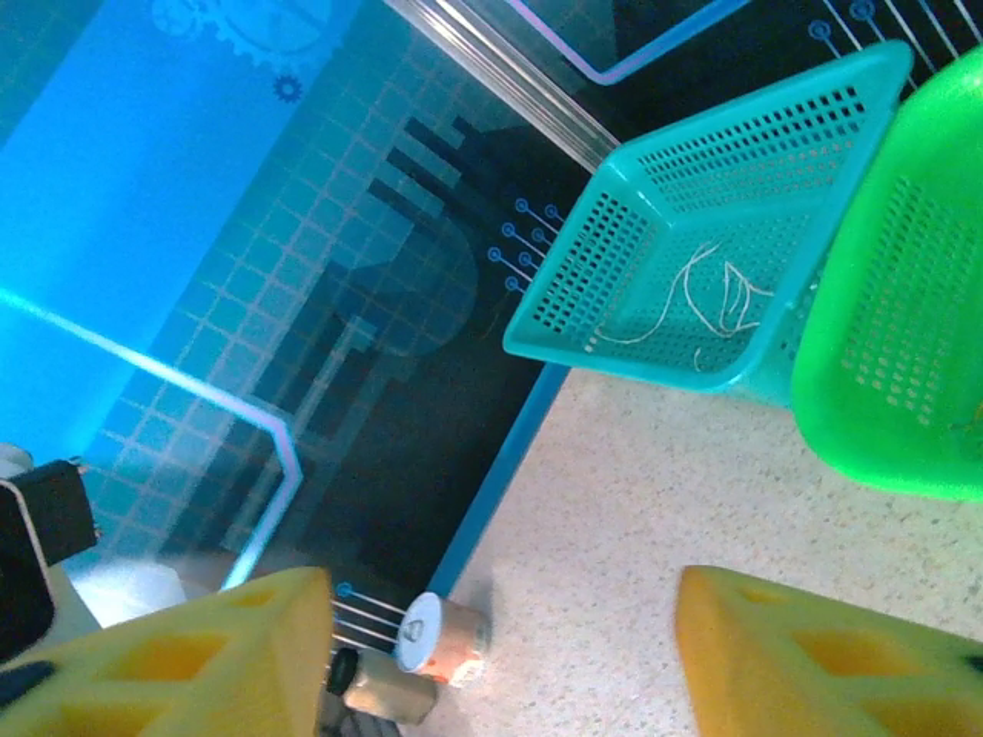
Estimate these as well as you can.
The estimated width of the small can located at column 441, row 644 is 9.2 centimeters.
Seen from the camera, the small can located at column 441, row 644 lies at a depth of 54.9 centimeters.
In this image, the depth of the teal basket located at column 678, row 277 is roughly 62.1 centimeters.
